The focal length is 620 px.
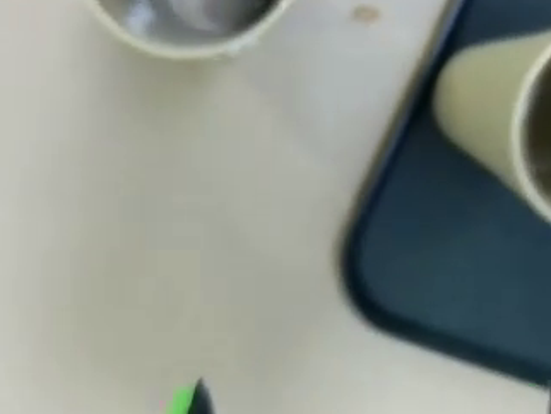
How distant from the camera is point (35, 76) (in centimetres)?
36.7

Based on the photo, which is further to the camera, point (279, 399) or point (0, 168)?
point (279, 399)

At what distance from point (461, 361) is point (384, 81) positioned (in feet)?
0.678

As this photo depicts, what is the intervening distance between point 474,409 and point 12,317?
34.1cm

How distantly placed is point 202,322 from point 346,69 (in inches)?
7.43

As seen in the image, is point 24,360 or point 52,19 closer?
point 52,19

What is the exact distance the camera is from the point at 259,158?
383 millimetres

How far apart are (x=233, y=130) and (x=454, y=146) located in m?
0.139

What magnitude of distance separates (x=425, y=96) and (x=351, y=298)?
0.137m

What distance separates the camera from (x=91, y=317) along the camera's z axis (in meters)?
0.407

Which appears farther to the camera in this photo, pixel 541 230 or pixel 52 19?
pixel 541 230

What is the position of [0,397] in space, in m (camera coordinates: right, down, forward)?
(-0.207, 0.142, 0.422)

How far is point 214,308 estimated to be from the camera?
16.06 inches

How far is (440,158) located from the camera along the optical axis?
384mm

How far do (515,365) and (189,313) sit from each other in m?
0.236

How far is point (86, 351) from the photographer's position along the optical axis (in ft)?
1.356

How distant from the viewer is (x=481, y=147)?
0.284 meters

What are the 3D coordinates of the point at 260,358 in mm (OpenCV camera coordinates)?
(-11, 103, 418)

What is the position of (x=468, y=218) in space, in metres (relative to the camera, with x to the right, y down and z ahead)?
(0.125, 0.008, 0.394)

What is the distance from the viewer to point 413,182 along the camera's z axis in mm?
387

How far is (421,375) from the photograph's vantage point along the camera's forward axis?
427mm
